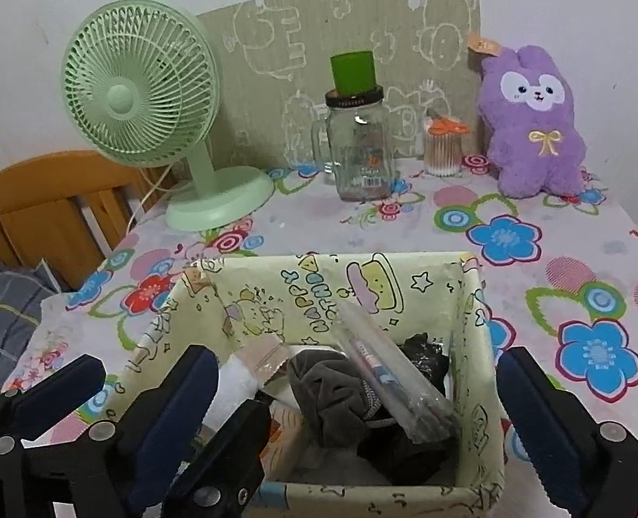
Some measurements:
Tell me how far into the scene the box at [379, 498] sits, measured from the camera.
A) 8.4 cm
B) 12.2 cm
B)
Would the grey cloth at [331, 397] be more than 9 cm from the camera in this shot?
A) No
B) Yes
B)
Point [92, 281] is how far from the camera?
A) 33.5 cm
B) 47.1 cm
B)
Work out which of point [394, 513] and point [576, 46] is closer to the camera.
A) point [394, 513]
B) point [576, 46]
A)
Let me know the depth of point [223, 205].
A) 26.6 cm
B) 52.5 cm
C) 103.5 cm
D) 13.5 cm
B)
